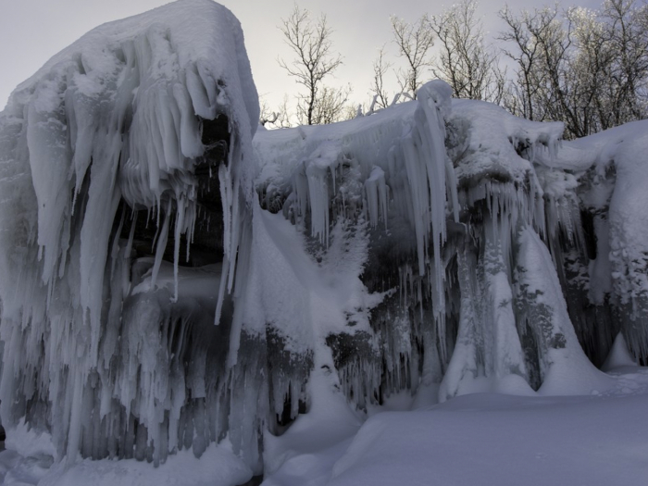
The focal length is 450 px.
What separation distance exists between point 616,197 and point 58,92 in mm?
5936

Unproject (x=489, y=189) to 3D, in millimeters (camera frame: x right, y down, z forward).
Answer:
(1860, -606, 5127)

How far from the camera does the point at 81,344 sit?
13.5 ft

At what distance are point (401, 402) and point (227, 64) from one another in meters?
4.06

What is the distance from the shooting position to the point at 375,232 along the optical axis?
18.6 ft

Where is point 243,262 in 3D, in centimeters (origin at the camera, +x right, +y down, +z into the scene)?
(-79, 19, 429)

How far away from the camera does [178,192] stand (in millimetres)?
3649

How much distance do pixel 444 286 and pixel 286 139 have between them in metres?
2.91

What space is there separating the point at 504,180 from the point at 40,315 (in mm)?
5054

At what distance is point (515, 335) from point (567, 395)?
30.4 inches

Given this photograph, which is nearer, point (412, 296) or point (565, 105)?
point (412, 296)

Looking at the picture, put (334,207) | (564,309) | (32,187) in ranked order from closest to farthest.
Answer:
(32,187) → (564,309) → (334,207)

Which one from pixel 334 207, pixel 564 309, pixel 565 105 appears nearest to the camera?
pixel 564 309

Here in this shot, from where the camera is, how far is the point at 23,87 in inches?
149

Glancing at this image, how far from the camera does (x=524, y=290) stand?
4.86 meters

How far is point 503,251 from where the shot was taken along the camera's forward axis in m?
5.08

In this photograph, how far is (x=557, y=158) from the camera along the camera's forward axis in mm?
5730

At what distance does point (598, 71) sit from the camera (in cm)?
1424

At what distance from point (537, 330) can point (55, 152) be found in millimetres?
4792

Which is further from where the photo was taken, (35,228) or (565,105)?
(565,105)

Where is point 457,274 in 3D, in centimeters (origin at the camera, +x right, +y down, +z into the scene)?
(156, 37, 529)

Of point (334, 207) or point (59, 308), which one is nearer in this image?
point (59, 308)

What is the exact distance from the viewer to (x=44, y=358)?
16.4 feet
